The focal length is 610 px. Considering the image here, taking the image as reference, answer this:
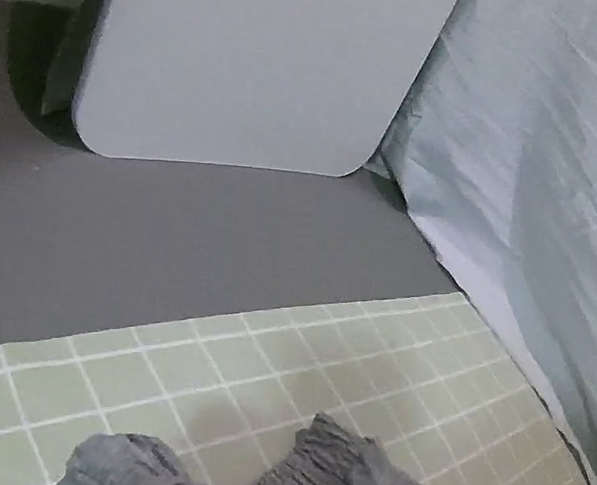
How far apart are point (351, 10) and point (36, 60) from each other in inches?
12.19

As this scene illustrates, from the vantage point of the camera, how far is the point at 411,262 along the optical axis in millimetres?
652

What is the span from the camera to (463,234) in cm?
70.5

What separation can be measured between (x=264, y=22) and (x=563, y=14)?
33.3cm

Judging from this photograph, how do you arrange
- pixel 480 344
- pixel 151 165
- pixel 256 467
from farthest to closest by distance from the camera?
pixel 480 344 → pixel 151 165 → pixel 256 467

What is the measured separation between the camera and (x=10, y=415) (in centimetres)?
29.6

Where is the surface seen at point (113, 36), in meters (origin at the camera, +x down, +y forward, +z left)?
(-0.163, 0.431, 0.131)

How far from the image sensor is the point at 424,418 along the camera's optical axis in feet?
1.60

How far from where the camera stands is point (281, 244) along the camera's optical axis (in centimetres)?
54.4

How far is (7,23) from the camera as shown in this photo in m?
0.58

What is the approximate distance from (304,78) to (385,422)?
32.1 centimetres

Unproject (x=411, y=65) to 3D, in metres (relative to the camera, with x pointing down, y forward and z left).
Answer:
(-0.197, 0.642, -0.127)

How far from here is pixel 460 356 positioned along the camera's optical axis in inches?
22.89

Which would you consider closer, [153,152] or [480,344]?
[153,152]

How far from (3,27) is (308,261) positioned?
407mm

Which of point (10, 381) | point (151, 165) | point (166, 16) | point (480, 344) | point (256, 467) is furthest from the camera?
point (480, 344)

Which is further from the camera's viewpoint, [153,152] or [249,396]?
[153,152]

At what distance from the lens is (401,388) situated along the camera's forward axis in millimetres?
498

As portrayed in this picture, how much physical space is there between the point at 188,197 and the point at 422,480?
304 mm

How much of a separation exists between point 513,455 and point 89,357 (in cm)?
39.8

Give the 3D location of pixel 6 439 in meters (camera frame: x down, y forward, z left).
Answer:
(0.102, 0.285, 0.156)

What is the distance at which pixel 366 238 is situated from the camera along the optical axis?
0.64m

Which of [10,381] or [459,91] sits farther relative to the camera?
[459,91]
